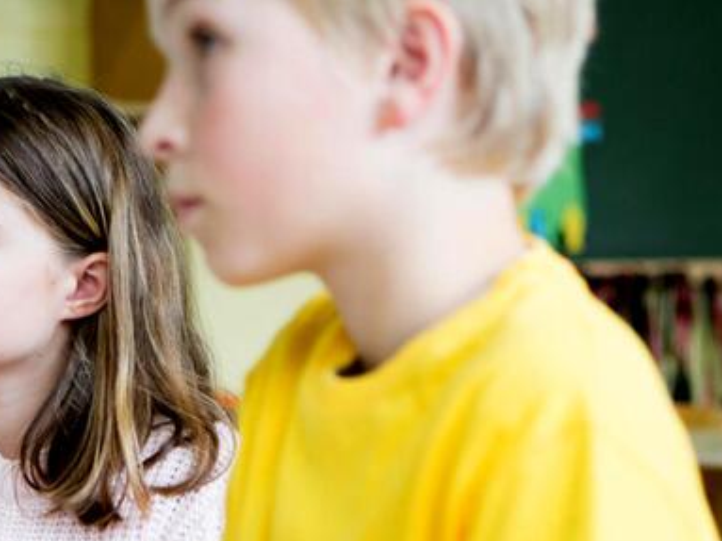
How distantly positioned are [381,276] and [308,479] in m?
0.09

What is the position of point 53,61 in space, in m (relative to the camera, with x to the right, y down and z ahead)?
(-0.80, -0.55, 5.51)

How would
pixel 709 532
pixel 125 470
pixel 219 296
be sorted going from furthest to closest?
pixel 219 296 > pixel 125 470 > pixel 709 532

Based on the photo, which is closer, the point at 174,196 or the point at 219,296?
the point at 174,196

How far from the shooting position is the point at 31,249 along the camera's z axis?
175 cm

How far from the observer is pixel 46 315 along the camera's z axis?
1.75 meters

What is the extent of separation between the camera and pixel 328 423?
0.84 m

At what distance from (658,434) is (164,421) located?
3.49 feet

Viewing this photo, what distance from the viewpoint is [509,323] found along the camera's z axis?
2.59ft

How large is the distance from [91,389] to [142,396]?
4 cm

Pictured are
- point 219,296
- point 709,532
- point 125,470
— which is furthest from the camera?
point 219,296

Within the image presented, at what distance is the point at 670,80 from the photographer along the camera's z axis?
20.4 ft

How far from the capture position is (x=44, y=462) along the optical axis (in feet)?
5.64

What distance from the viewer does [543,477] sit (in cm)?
74

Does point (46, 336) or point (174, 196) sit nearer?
point (174, 196)

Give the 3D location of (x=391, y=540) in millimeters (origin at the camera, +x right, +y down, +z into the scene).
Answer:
(11, 101, 791)

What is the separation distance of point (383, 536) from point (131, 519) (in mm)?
921

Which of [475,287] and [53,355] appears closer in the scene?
[475,287]

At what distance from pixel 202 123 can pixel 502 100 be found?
114mm

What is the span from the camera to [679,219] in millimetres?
6208

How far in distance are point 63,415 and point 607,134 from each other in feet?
14.9

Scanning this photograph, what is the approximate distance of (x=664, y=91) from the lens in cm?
620

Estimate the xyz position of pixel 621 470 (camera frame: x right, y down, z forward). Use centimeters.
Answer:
(9, 7, 73)
